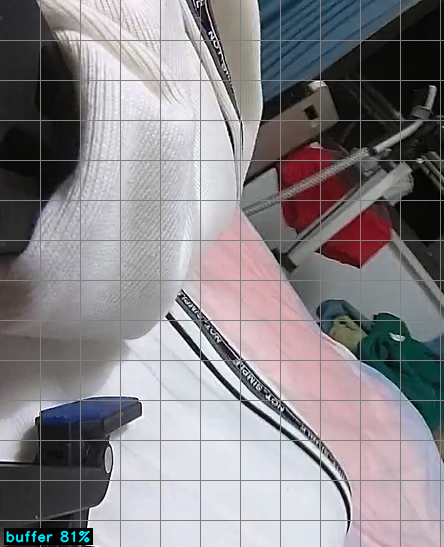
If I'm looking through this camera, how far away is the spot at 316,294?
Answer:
The camera is 1.87 metres from the spot at 316,294.
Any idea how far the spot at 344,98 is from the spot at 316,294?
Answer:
1.11 metres
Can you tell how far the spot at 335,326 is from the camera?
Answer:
Estimated at 1.60 metres.
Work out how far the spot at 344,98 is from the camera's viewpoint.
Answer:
Depth: 2.33 metres.
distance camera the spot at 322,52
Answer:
Somewhere near 1.89 metres.
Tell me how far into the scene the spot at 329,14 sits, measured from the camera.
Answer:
About 1.88 metres.
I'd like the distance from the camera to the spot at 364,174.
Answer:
The camera is 1.38 metres from the spot at 364,174.
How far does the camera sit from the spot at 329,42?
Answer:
It's roughly 1.88 metres from the lens.
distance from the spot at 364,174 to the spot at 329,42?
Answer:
Around 0.86 metres.
